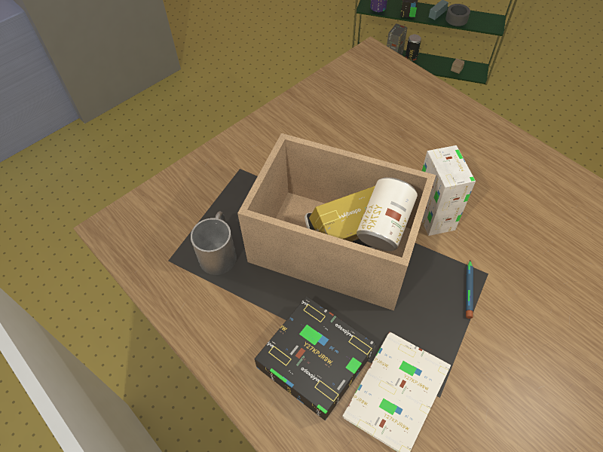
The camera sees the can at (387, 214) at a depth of 86.7 centimetres.
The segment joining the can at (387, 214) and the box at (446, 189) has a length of 14.8 centimetres.
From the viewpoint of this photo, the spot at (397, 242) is 87.4 centimetres away.
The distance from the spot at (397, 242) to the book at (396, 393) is 25.5 centimetres.
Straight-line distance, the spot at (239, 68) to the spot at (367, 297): 208.5 centimetres.
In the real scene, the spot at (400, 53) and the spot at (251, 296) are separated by 213.9 centimetres, point to point.
